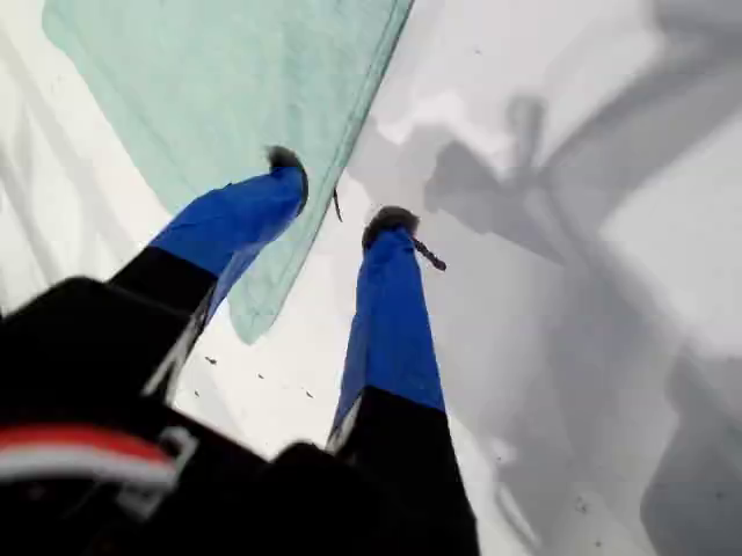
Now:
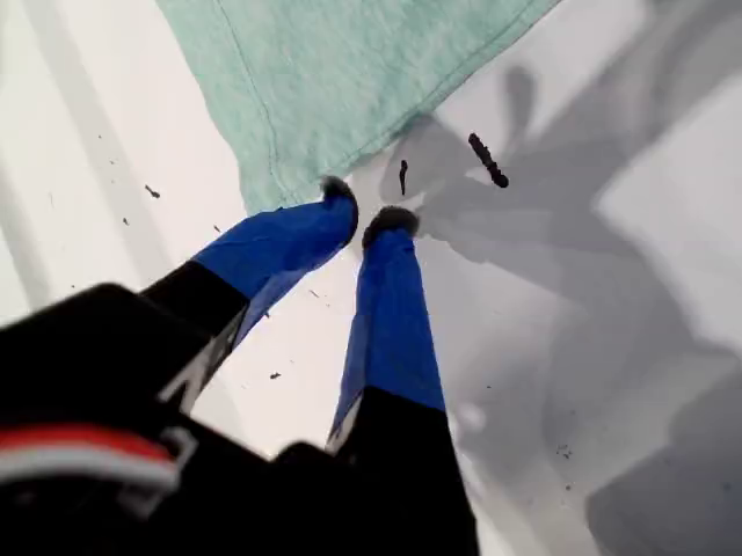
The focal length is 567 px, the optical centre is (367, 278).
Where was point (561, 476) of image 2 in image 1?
[588, 531]
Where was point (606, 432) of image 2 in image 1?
[607, 464]
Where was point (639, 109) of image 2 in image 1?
[510, 168]
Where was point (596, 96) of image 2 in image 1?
[479, 169]
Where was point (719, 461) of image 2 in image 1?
[710, 460]
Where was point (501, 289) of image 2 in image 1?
[473, 351]
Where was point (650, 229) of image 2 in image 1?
[558, 258]
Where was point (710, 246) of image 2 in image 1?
[605, 255]
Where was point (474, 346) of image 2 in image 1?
[471, 415]
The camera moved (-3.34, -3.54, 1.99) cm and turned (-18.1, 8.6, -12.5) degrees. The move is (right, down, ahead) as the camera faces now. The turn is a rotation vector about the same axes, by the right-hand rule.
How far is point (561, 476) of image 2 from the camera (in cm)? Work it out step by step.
In image 1: (588, 531)
Lens distortion: small
Without the rotation = (588, 531) rotated by (18.1, -8.6, 12.5) degrees = (446, 360)
Shift in y = 360 - 476 = -116 px
Pixels from centre = 360 - 278 = 82 px
Depth = (focal length * move down - pixels from centre * move ahead) / shift = (567 * (-3.54) - 82 * 1.99) / (-116) = (-2007.18 - 163.18) / (-116) = -2170.36 / (-116) = 18.7 cm
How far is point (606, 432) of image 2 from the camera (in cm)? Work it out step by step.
In image 1: (607, 464)
Lens distortion: small
Without the rotation = (607, 464) rotated by (18.1, -8.6, 12.5) degrees = (479, 309)
Shift in x = 479 - 606 = -127 px
Pixels from centre = 479 - 367 = 112 px
Depth = (focal length * move right - pixels from centre * move ahead) / shift = (567 * (-3.34) - 112 * 1.99) / (-127) = (-1893.78 - 222.88) / (-127) = -2116.66 / (-127) = 16.7 cm
